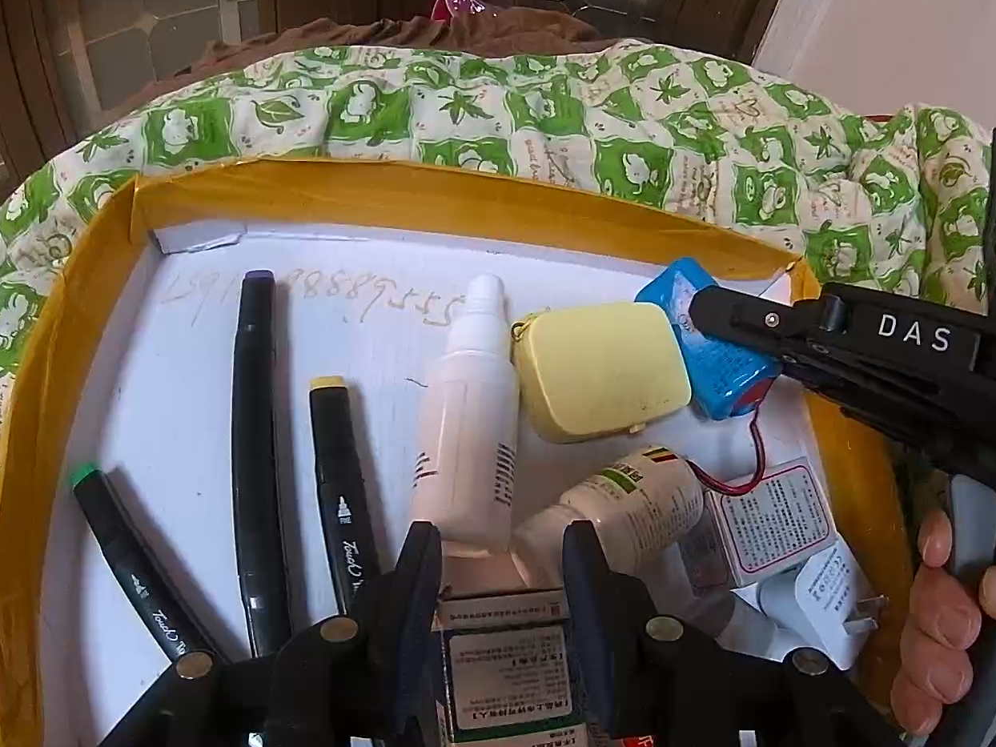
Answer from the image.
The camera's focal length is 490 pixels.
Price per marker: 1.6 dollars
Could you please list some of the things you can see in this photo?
There are black markers, white bottles, a yellow case, a blue pack with wires, small printed boxes and a white plug adapter.
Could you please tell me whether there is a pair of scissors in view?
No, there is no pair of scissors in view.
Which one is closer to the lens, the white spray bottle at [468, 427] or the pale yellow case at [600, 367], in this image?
white spray bottle
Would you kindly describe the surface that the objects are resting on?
They are resting on the white inside of a shallow box edged with brownish-yellow tape, with a patterned fabric behind it.
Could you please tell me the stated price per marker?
The stated price is 1.6 dollars per marker.
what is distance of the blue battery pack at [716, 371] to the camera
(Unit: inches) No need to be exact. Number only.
7
